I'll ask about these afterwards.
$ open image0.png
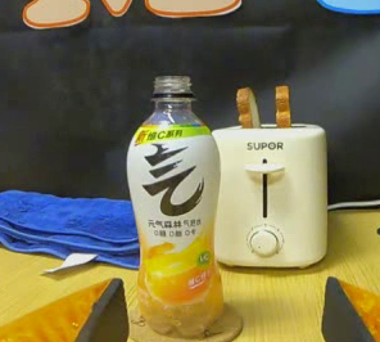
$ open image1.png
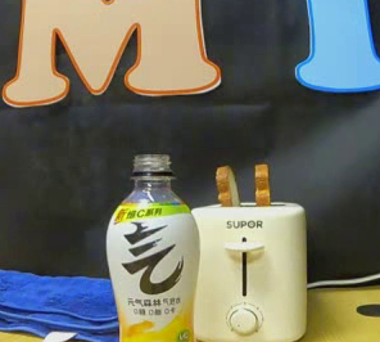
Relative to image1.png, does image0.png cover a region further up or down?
down
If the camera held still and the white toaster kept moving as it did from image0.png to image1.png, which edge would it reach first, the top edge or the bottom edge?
the bottom edge
